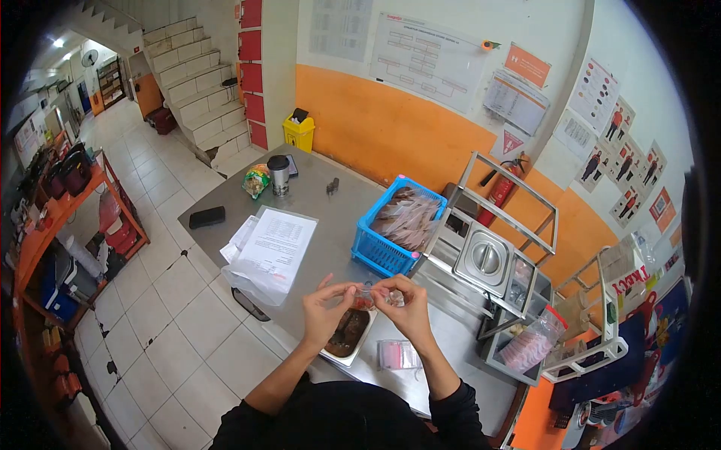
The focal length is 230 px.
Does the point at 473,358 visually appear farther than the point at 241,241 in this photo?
No

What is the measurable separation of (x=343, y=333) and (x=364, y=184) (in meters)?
0.653

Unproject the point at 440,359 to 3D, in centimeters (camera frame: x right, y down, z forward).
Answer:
(15.1, 22.1, 30.6)

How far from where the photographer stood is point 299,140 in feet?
7.141

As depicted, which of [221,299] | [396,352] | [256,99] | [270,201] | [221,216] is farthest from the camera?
[256,99]

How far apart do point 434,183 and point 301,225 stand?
1268mm

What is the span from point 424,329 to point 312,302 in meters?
0.179

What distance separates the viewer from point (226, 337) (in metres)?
1.182

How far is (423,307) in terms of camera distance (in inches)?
12.69

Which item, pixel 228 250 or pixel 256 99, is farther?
pixel 256 99

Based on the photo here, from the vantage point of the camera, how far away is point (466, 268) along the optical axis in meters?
0.522

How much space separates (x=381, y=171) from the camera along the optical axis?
2.116 m

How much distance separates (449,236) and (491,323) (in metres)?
0.398

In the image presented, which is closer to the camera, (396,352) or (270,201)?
(396,352)

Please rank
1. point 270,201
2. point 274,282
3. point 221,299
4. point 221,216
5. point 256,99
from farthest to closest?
point 256,99 → point 221,299 → point 270,201 → point 221,216 → point 274,282

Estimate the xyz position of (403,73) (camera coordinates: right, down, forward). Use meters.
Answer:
(0.424, -1.136, 1.432)

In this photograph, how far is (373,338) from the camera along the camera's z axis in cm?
62.0

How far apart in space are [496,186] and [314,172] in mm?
1269

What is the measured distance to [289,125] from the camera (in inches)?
84.37

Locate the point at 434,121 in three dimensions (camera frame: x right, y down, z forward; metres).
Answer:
(0.649, -0.770, 1.519)

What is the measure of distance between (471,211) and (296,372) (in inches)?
58.12

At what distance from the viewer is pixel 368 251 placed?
2.652 feet

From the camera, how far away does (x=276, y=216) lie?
84.7cm
